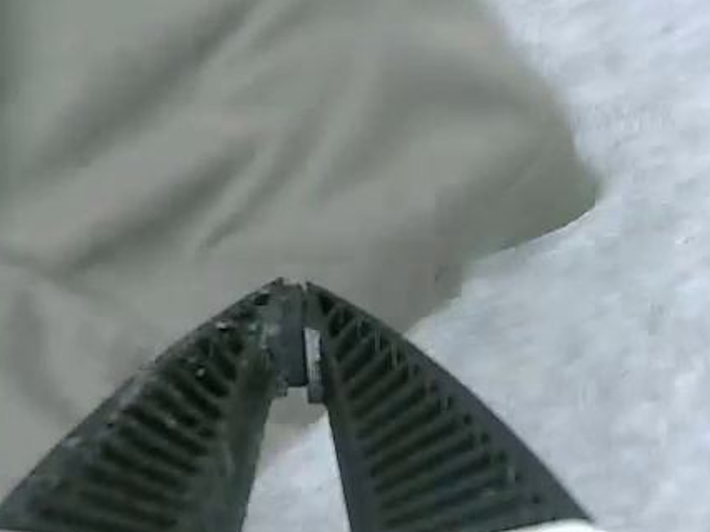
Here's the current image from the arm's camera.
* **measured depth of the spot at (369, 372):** 112 mm
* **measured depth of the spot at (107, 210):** 202 mm
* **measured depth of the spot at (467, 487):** 90 mm
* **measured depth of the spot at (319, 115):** 214 mm
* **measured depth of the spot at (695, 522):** 316 mm
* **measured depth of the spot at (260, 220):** 217 mm
